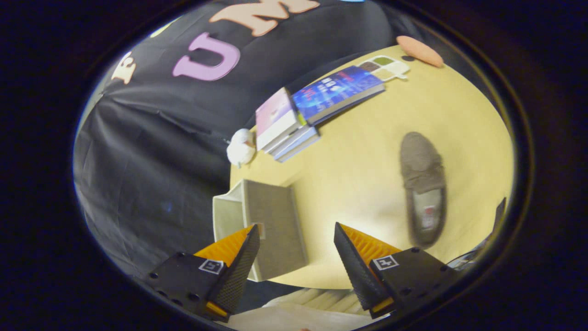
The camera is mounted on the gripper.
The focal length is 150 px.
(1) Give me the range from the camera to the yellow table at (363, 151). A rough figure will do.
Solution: 13 inches.
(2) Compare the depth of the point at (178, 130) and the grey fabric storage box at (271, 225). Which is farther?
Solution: The point at (178, 130).
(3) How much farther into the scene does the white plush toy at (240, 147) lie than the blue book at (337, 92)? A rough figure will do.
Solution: 9 inches.
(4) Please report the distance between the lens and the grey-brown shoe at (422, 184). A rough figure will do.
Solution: 7 inches.
